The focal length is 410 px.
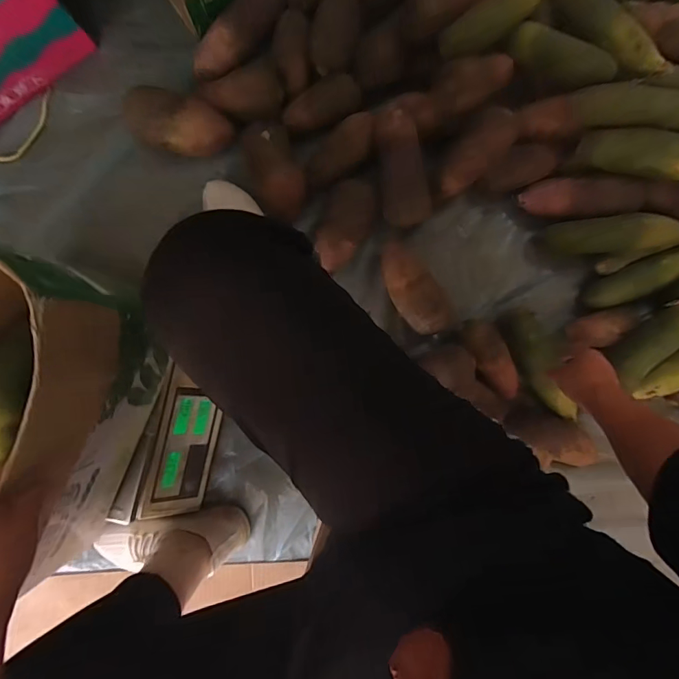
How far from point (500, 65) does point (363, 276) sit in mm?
354

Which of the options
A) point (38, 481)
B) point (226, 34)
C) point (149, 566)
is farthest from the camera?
point (226, 34)

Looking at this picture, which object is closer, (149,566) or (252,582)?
(149,566)

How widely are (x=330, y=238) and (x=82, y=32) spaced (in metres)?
0.509

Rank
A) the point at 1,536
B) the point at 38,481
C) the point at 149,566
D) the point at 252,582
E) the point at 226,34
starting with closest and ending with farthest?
the point at 1,536, the point at 38,481, the point at 149,566, the point at 226,34, the point at 252,582

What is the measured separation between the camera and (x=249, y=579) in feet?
2.282

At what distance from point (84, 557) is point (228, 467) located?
29.3 cm

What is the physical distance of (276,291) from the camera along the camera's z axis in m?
0.300

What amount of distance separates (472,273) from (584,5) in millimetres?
398

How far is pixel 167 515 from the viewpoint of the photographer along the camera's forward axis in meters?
0.639

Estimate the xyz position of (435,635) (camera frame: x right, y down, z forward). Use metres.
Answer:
(0.056, 0.172, 0.238)

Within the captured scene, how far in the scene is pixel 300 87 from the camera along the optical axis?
0.647 metres

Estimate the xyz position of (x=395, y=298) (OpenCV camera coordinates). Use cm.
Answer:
(8.9, -6.5, 64.9)

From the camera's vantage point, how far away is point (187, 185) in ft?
2.240

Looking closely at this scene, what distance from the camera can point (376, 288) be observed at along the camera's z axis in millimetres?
675

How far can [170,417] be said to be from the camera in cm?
61.4

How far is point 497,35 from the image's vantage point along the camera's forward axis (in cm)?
59.8

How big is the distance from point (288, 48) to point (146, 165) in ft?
0.960

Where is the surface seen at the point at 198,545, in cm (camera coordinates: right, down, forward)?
(-21.1, 30.8, 61.4)

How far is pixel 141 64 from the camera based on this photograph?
2.239 feet

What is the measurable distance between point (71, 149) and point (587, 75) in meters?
0.785

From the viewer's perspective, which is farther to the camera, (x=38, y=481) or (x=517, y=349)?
(x=517, y=349)

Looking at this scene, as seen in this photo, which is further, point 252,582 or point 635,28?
point 252,582
